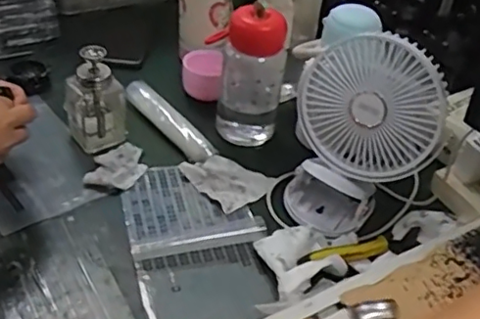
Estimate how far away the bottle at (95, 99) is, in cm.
69.1
